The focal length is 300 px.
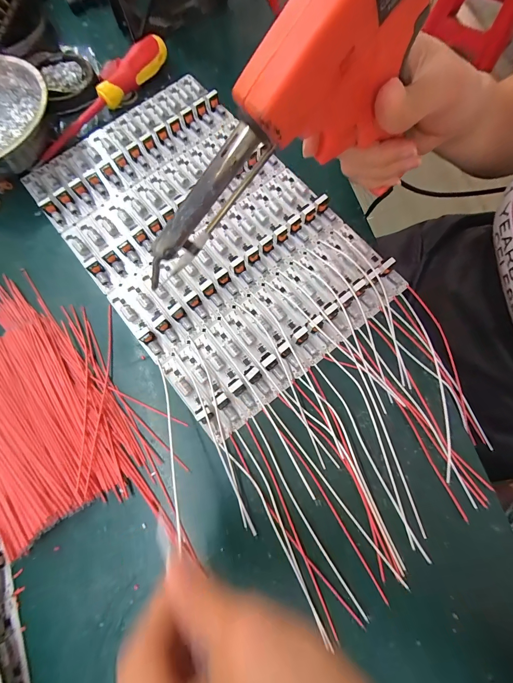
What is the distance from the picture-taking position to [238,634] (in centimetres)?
10.9

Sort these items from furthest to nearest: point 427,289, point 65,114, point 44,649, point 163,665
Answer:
1. point 427,289
2. point 65,114
3. point 44,649
4. point 163,665

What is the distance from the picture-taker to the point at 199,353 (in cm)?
23.3

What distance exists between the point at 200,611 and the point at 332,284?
0.213m

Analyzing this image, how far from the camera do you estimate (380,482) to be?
207 mm

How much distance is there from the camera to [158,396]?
0.742 feet

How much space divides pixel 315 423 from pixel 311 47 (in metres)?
0.200

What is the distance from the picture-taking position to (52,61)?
31.5 cm

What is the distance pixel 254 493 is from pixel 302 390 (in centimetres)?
7.9

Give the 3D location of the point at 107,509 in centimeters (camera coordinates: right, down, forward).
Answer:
(-10.2, 11.6, 20.8)

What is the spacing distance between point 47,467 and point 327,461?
0.190 m

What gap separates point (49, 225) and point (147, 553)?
0.909 ft

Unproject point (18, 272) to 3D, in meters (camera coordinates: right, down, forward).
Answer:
(-0.201, -0.058, 0.255)

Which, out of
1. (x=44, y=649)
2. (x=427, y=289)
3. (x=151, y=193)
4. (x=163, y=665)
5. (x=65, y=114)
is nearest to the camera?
(x=163, y=665)

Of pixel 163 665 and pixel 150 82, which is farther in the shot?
pixel 150 82

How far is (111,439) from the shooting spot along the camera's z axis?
21.6cm

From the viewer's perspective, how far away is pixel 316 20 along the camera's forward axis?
11.8 cm

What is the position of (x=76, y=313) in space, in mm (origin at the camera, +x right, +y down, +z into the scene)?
(-147, -23, 246)

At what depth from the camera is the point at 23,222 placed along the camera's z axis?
0.273 m

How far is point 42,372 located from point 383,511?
10.34 inches

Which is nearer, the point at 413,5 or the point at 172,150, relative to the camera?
the point at 413,5

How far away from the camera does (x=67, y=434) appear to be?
0.697 ft
